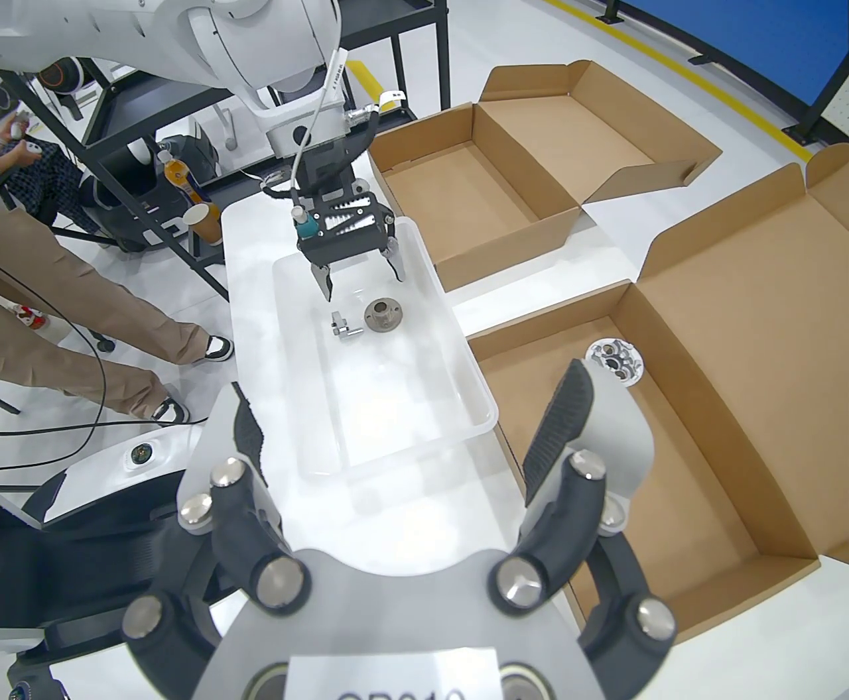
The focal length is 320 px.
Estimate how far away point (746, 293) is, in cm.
29.6
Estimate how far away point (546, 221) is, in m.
0.412
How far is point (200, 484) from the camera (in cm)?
8.1
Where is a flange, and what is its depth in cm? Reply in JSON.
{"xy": [379, 314], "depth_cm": 46.0}
